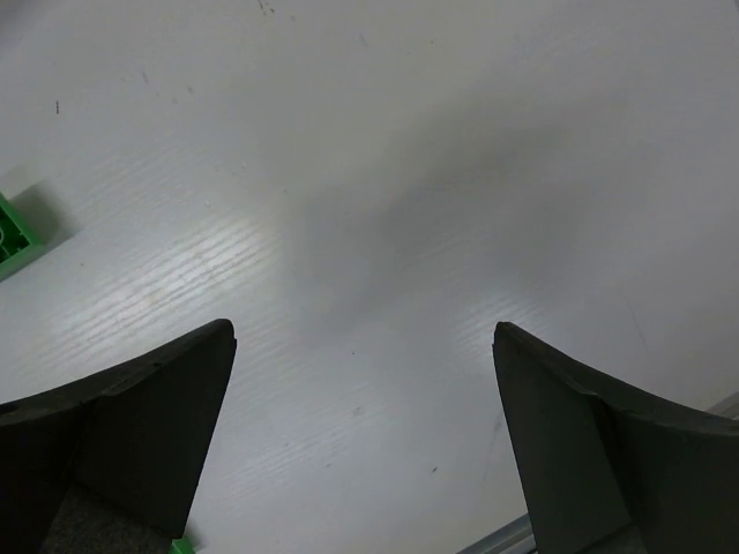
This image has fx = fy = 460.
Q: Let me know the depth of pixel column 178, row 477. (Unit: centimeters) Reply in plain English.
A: Along the camera's viewing axis, pixel column 178, row 477 is 11.0cm out.
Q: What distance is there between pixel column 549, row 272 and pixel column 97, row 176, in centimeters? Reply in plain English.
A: Pixel column 97, row 176 lies at a distance from pixel column 549, row 272 of about 25.1cm.
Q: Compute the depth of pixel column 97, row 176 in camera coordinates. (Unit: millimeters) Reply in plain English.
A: Measured from the camera, pixel column 97, row 176 is 232mm away.
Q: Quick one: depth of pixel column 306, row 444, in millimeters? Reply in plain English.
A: From where the picture was taken, pixel column 306, row 444 is about 265mm away.
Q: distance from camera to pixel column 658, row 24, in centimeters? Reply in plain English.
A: In camera coordinates, pixel column 658, row 24 has a depth of 24.7cm.
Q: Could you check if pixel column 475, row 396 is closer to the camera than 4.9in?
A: No
